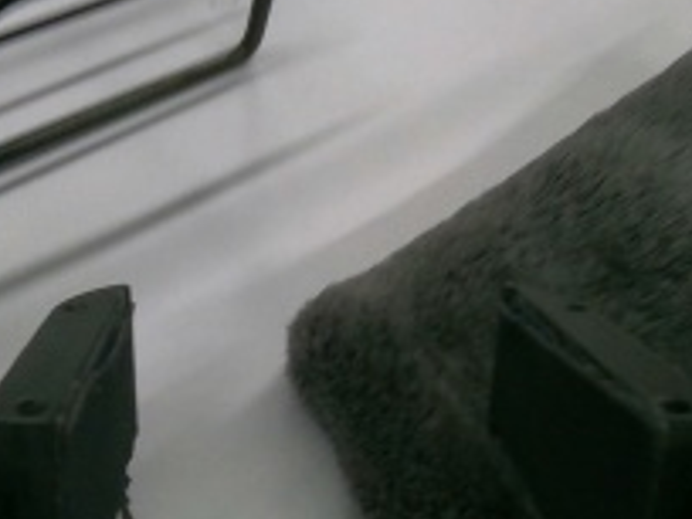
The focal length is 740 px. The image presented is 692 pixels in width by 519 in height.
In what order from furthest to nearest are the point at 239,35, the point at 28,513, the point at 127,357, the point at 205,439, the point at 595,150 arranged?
the point at 239,35 > the point at 595,150 > the point at 205,439 > the point at 127,357 > the point at 28,513

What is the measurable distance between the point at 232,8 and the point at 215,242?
6.6 centimetres

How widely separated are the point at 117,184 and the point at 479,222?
0.235 ft

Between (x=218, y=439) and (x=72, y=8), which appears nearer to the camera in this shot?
(x=218, y=439)

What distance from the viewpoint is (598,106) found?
19.2 cm

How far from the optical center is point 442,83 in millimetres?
184

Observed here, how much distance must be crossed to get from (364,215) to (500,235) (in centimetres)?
3.5

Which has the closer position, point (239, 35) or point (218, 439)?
point (218, 439)

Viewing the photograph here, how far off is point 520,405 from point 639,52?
0.472 feet

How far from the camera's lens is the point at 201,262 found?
0.143 metres

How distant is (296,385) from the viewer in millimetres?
134

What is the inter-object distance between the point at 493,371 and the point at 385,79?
0.096m

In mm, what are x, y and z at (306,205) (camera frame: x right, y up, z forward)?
(-9, 11, 156)

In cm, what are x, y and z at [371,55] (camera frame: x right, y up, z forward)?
(0.5, 4.9, 18.3)

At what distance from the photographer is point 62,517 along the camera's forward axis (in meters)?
0.065

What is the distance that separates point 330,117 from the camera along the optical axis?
170 millimetres

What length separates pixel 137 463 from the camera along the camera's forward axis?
0.397 ft

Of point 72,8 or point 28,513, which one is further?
point 72,8

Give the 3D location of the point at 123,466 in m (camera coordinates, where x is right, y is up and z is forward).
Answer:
(-0.028, -0.027, 0.090)

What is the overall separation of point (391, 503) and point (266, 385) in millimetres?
31

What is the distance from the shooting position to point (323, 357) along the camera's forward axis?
0.128 meters

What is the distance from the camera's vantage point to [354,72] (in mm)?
178

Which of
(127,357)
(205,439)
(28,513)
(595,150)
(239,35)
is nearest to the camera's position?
(28,513)
